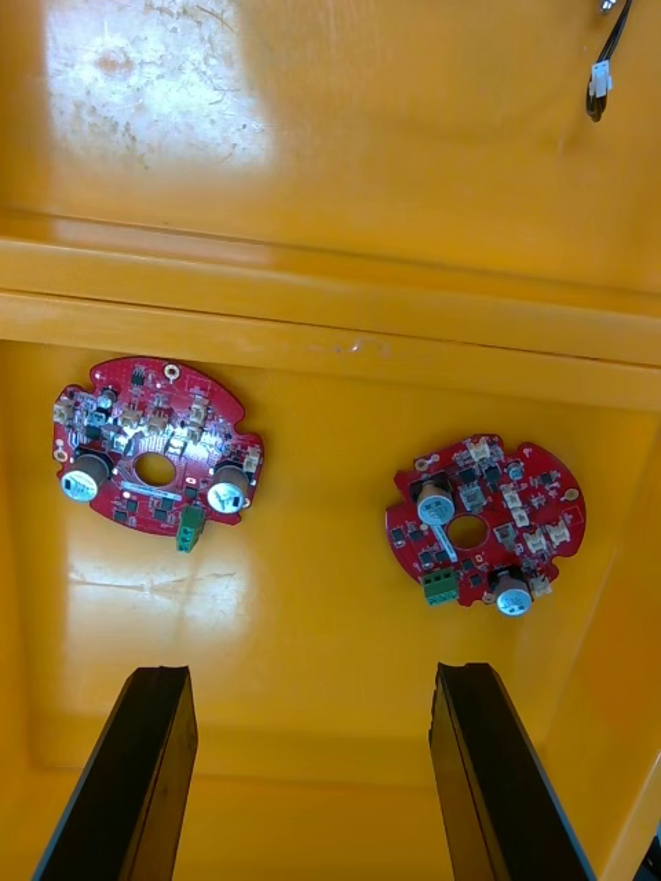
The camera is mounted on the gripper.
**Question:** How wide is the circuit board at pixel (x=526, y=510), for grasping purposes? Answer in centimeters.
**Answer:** It's about 9.1 centimeters across.

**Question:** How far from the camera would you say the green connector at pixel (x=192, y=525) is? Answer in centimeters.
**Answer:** Its depth is about 24.7 centimeters.

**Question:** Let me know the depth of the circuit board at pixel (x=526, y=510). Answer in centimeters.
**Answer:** I'd say 24.8 centimeters.

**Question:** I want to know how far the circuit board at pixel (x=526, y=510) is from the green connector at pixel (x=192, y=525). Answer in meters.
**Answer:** Around 0.154 meters.

